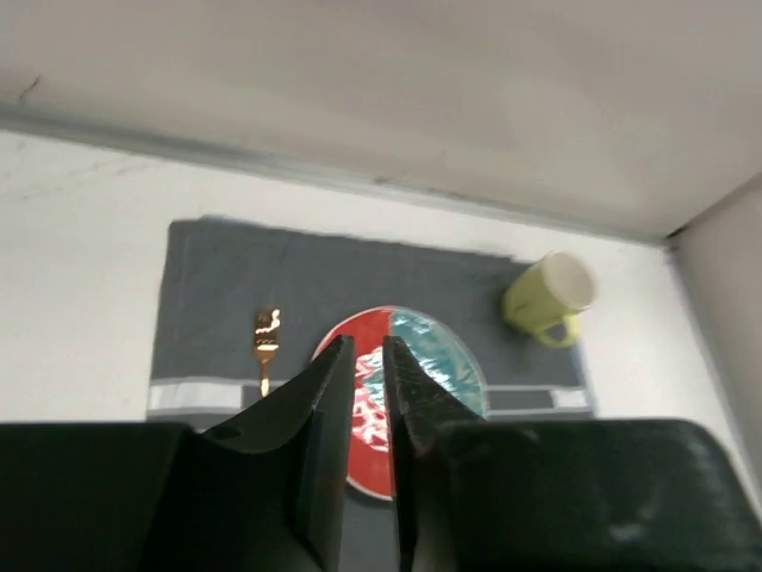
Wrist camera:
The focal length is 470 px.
The distance from the camera to the placemat is 529 millimeters.
The distance between the lens and the plate is 570 millimeters.
A gripper closing on the mug needs an opening of about 88 millimeters.
